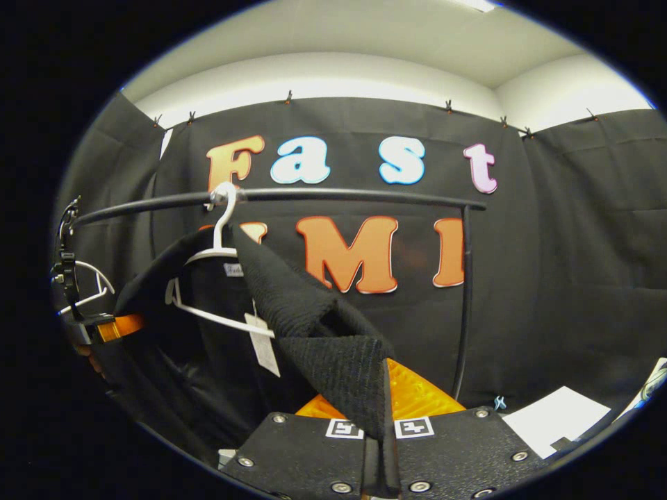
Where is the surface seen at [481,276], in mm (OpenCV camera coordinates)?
(667, 139, 842)

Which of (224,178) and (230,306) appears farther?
(224,178)

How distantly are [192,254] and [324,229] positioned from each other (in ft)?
1.995

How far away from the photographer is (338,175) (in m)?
0.875

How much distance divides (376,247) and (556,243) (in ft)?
3.269

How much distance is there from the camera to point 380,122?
883 mm

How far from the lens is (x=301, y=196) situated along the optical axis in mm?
307

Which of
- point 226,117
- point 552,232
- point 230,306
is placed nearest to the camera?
point 230,306

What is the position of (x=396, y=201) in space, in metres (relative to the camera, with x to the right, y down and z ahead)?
(0.099, -0.091, 0.339)

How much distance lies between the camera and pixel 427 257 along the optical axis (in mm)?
862

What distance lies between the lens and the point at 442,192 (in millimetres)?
852

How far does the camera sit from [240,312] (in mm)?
279

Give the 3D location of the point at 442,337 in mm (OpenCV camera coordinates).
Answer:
(488, 461, 856)

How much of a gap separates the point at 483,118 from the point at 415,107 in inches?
18.15

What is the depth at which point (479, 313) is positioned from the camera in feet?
2.763

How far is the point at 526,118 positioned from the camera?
0.882 meters

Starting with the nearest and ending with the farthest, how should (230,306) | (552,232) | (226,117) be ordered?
(230,306)
(552,232)
(226,117)

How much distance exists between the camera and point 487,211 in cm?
84.3

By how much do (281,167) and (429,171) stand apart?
648mm

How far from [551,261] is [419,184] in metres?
0.879

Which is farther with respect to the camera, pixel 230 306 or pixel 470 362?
pixel 470 362

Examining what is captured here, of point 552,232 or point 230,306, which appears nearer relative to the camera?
point 230,306

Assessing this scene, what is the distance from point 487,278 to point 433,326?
362 mm
